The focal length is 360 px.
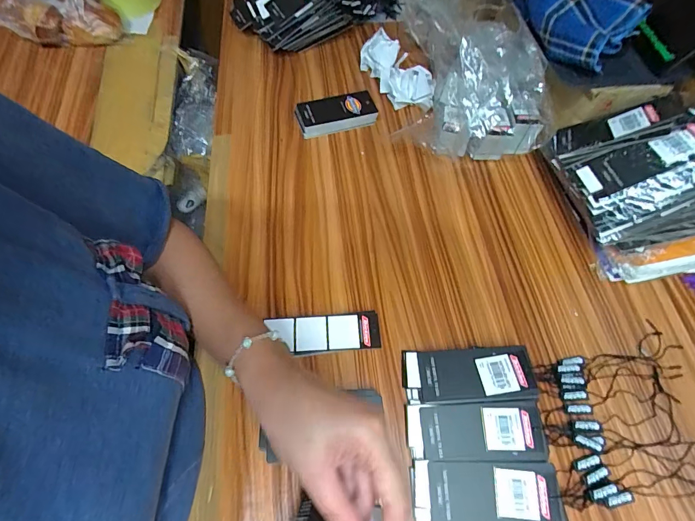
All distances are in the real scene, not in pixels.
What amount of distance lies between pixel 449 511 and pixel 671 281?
14.50 inches

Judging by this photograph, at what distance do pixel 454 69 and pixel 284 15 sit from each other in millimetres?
290

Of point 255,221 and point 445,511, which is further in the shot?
point 255,221

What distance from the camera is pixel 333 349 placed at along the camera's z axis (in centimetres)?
36.5

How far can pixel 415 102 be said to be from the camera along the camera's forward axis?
542 mm

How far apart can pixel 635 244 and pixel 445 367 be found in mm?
272

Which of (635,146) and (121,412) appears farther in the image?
(635,146)

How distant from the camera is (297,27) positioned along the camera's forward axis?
0.571 m

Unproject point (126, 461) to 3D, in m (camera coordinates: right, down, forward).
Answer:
(-0.123, 0.112, 0.202)

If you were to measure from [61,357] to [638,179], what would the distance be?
1.701 ft

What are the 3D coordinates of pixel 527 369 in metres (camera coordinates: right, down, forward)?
(0.176, 0.106, 0.356)

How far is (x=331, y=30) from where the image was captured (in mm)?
605

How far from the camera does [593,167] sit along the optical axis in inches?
16.65

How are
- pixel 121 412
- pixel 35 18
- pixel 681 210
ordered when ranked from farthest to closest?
1. pixel 35 18
2. pixel 681 210
3. pixel 121 412

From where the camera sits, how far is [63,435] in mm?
178

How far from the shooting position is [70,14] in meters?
0.547

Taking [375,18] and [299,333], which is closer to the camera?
[299,333]

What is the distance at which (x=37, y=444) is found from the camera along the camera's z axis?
0.169 meters

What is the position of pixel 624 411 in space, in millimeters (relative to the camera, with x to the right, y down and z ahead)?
(274, 149, 361)

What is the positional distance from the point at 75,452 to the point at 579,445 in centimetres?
39.4

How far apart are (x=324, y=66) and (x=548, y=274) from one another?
1.559ft

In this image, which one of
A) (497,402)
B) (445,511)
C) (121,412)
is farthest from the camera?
(497,402)

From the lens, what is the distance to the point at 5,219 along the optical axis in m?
0.173
